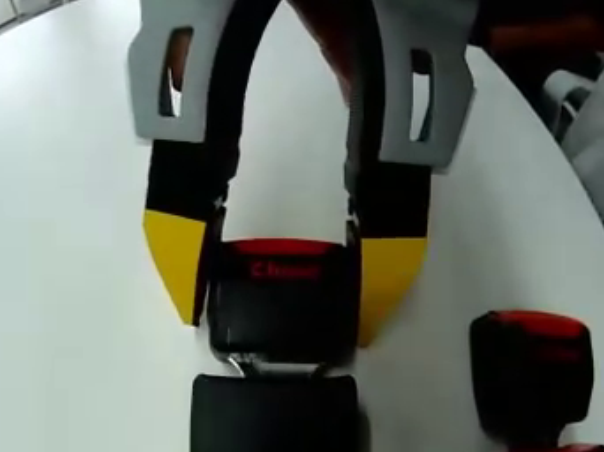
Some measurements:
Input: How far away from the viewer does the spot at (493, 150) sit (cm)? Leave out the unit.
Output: 21.8
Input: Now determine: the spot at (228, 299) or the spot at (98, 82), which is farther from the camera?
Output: spot at (98, 82)
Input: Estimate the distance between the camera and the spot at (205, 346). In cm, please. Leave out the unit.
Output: 13.9
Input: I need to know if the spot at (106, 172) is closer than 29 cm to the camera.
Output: yes
